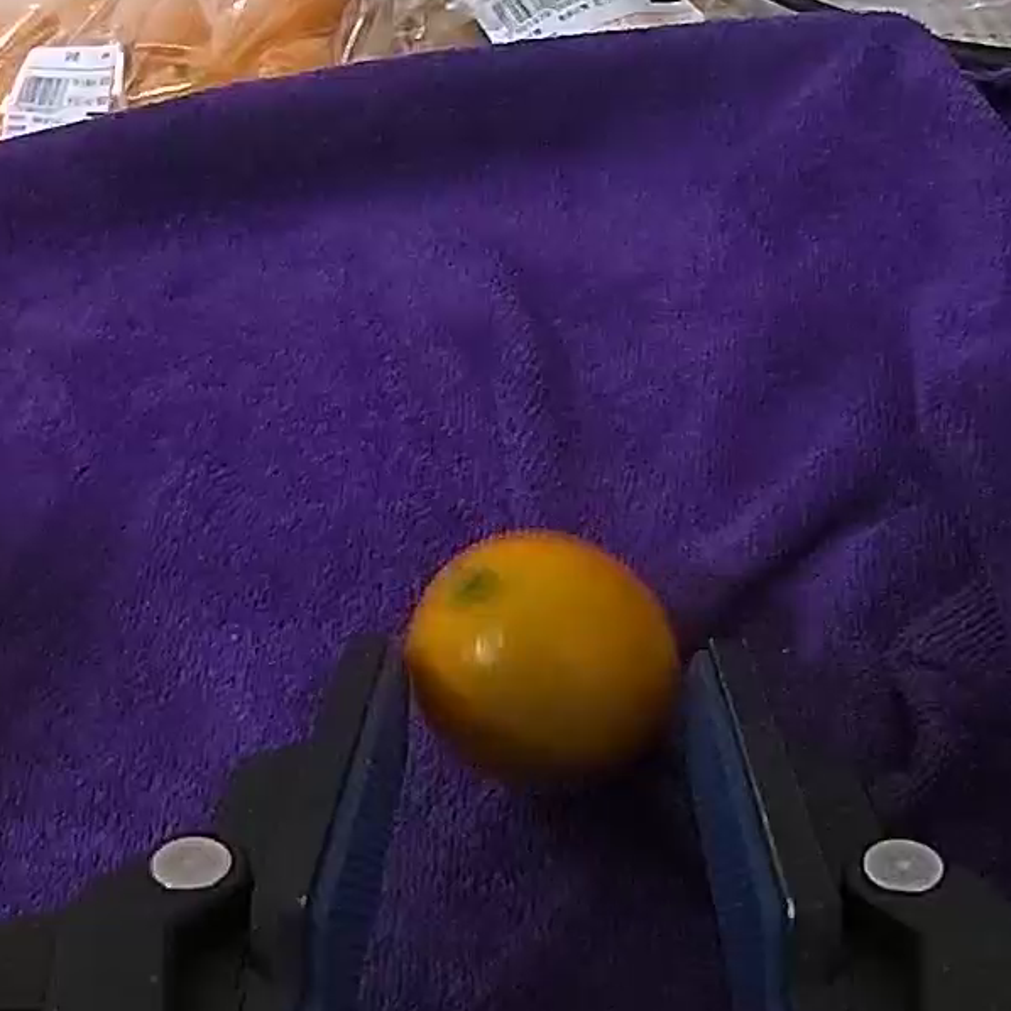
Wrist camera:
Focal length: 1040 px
Query: With respect to the camera, is the larger orange near (540, 655) moved farther or closer when it's brought to the purple towel near (51, 448)?
Result: farther
Query: Is the larger orange near (540, 655) narrow enough for gripper fingers that max out at 0.06 m? (yes/no)
Result: yes
Query: Move the purple towel near (51, 448), not the camera: which way, horizontally, gets it centred in the image?
Result: right
Query: The purple towel near (51, 448) stays put; if you carried the larger orange near (540, 655) there, would you move it right or left across the image?
Result: left
Query: in the photo, does the purple towel near (51, 448) have to go down or up to get to the larger orange near (540, 655)?
Result: down
